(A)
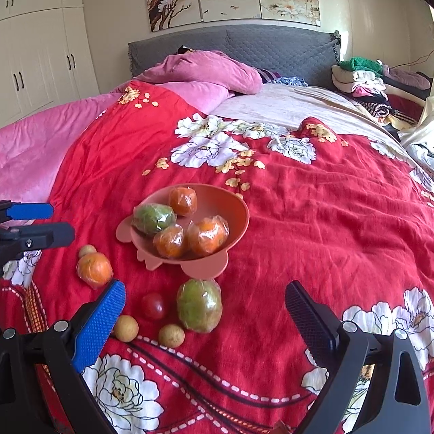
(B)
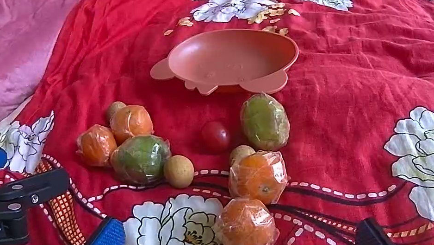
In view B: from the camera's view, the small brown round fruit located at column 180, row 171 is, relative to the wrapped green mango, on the left.
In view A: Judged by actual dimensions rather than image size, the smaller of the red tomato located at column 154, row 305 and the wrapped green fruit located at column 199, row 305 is the red tomato.
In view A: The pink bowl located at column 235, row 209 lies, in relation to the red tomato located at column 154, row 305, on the right side of it in the image.
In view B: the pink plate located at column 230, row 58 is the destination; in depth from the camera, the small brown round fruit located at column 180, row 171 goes farther
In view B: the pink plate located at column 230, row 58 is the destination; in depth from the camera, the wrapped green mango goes farther
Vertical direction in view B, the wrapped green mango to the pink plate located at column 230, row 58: up.
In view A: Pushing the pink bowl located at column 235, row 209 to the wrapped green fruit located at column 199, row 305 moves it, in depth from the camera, closer
